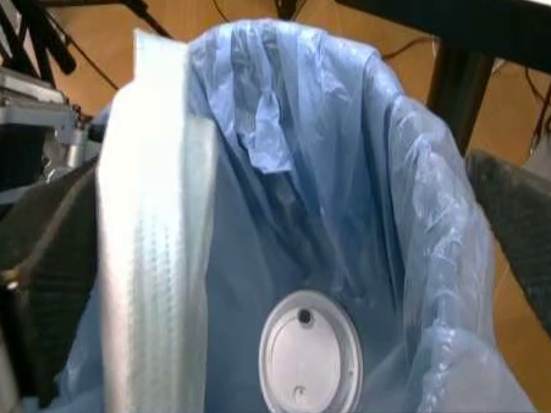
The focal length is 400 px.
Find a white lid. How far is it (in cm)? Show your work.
Position in the image: (310, 353)
Opposite edges: (259, 353), (361, 353)
Apparent span = 361 − 259 = 102 px
Actual span ≈ 8.2 cm
Depth = focal length × actual span / apparent span = 400 × 8.2 / 102 = 32.2 cm
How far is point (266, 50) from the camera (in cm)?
22.3
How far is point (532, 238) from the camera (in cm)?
9.0
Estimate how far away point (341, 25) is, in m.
1.335
